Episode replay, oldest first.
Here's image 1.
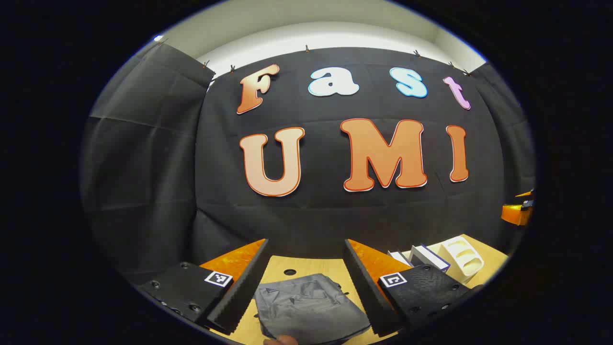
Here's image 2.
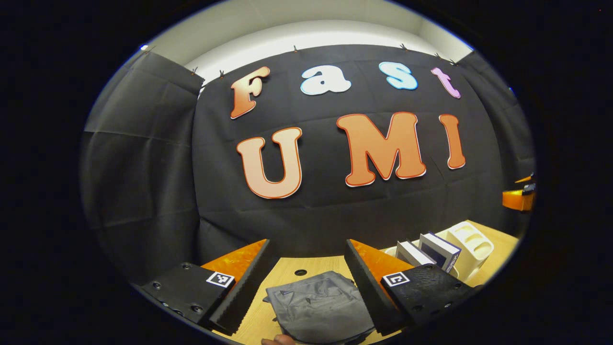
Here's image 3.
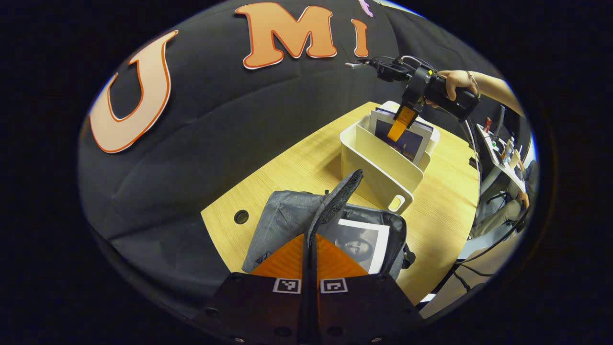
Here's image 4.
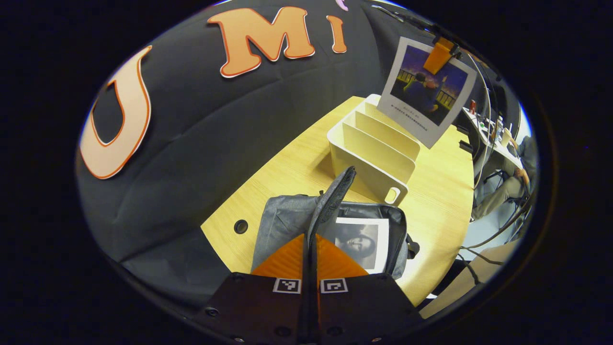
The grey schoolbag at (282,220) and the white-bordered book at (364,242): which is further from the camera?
The grey schoolbag.
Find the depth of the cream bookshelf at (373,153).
40.2 cm.
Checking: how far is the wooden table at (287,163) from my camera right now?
60.3 cm.
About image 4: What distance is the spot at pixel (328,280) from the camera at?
6.5 cm.
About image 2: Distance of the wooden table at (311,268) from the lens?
60.1 cm.
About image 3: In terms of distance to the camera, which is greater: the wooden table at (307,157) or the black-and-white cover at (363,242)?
The wooden table.
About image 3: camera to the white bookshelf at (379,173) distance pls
32.1 cm.
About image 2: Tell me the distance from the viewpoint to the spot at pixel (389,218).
57.0 cm.
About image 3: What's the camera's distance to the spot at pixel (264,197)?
51.3 cm.
